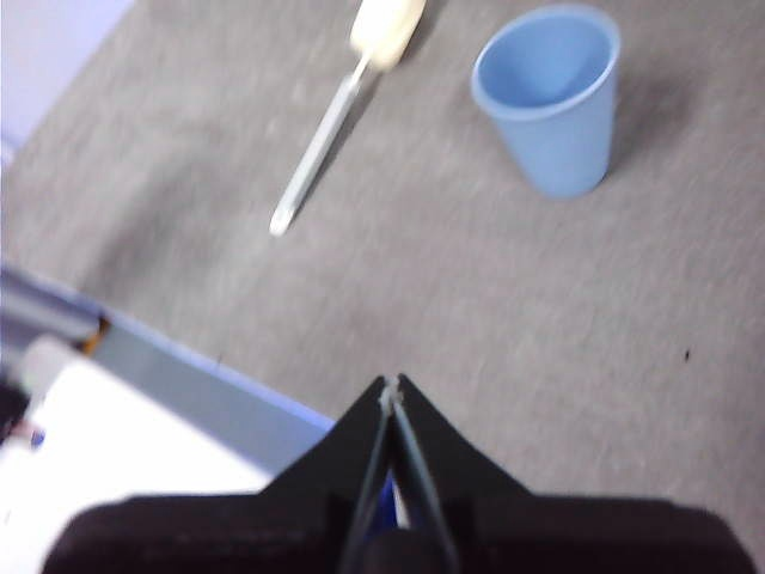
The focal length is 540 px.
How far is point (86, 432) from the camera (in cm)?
48.4
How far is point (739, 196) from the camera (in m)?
0.34
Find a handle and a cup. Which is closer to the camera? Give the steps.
Handle: at (343, 98), depth ≈ 51.8 cm
Cup: at (543, 80), depth ≈ 36.2 cm
Depths: 36.2 < 51.8
Closer: cup
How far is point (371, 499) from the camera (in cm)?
9.5
